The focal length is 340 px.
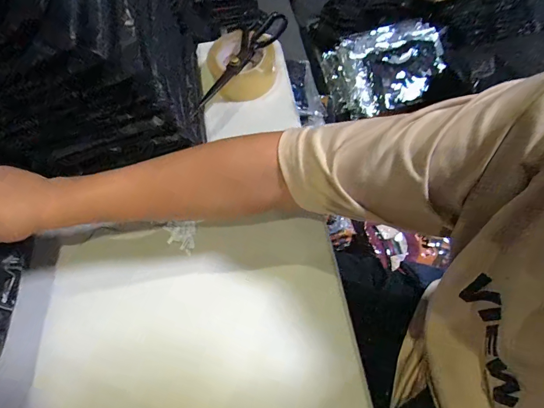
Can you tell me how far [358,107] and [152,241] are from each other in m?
0.742

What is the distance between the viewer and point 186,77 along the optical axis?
1.798ft

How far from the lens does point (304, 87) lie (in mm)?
905

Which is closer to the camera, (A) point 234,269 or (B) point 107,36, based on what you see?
(B) point 107,36

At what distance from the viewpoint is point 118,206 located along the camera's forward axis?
354 mm

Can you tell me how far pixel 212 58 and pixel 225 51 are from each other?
0.087 feet

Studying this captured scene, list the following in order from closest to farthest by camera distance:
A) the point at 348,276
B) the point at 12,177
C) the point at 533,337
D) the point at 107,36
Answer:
the point at 533,337
the point at 107,36
the point at 12,177
the point at 348,276

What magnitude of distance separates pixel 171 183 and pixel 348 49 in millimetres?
854

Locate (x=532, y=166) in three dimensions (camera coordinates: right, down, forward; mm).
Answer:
(171, -25, 225)

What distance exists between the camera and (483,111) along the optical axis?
25.3 centimetres

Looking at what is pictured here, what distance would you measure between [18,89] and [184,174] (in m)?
0.190

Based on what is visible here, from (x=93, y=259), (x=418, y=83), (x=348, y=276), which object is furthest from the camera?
(x=418, y=83)

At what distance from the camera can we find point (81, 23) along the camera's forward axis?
0.325 metres

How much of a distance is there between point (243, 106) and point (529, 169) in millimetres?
432

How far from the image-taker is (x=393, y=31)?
0.989 m

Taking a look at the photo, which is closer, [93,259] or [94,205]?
[94,205]

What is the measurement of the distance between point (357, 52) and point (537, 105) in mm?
870

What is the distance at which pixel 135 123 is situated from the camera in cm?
41.0

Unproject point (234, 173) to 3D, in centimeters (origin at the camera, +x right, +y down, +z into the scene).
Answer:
(-3.9, -3.1, 35.0)

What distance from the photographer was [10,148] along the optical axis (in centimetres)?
39.2

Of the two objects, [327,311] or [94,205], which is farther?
[327,311]

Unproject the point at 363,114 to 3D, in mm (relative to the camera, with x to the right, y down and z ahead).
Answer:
(266, -259, 998)

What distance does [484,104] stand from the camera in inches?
10.13
